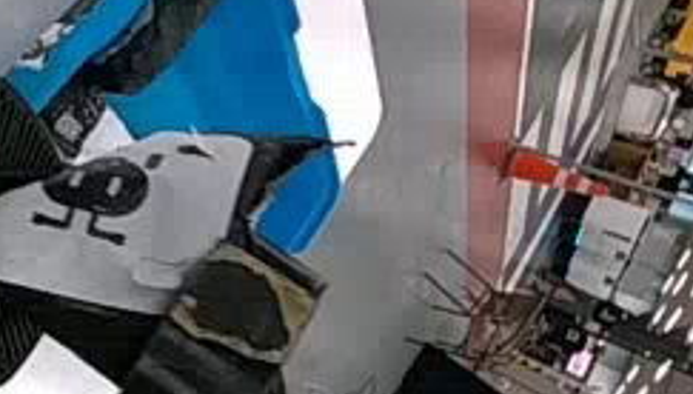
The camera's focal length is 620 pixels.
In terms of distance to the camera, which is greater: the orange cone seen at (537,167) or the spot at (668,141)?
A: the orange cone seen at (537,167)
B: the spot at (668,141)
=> B
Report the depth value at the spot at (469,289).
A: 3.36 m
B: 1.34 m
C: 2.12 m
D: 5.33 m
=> D
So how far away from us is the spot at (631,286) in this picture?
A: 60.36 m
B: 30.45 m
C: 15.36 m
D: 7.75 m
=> D
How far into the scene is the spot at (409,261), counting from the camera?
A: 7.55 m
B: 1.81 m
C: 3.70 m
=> C
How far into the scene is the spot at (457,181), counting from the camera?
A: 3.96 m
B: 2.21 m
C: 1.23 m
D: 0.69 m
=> A
